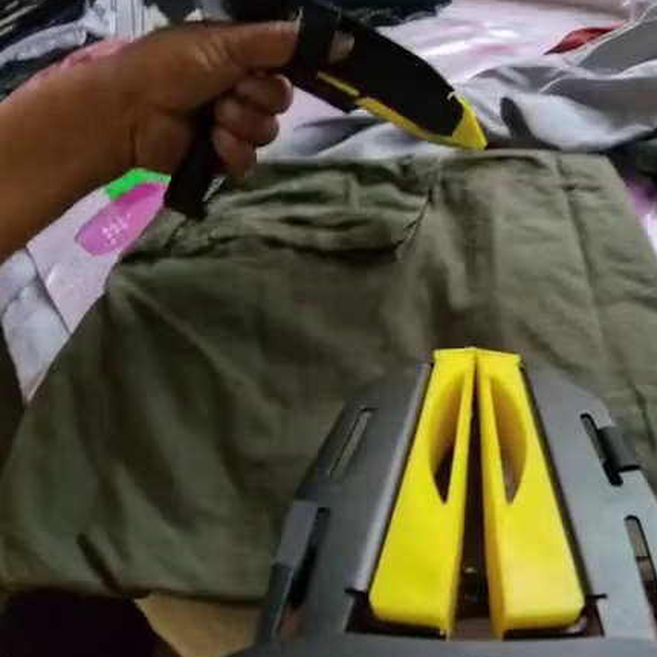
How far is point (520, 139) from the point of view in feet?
1.438

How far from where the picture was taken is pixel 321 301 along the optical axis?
289mm

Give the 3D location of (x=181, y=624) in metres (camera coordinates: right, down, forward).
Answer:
(-0.099, 0.168, 0.218)

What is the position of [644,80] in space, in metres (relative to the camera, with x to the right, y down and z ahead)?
(0.393, -0.348, 0.411)

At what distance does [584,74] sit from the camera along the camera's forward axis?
467mm

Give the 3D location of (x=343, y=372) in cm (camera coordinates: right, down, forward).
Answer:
(0.8, 2.5, 25.2)

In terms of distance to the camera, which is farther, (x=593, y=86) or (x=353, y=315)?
(x=593, y=86)

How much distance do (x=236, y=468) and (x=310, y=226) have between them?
0.651 ft

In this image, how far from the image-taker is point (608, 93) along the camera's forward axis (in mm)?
425

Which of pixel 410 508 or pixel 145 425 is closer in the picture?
pixel 410 508

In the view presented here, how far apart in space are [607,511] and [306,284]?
0.258 meters

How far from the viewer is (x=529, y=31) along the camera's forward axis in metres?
1.146

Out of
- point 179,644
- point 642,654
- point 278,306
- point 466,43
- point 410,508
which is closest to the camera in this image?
point 642,654

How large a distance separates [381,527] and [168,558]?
184 millimetres

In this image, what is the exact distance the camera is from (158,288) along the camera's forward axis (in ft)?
1.113

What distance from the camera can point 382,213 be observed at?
1.057ft

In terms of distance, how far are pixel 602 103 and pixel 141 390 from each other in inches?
23.32

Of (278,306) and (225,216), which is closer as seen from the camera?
(278,306)

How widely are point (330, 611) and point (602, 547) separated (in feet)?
0.148

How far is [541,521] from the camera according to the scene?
6.2 centimetres

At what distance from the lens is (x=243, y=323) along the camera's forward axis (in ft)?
0.955

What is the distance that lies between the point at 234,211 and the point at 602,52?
641mm

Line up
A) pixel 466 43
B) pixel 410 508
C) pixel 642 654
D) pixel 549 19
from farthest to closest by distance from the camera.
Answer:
pixel 549 19 → pixel 466 43 → pixel 410 508 → pixel 642 654
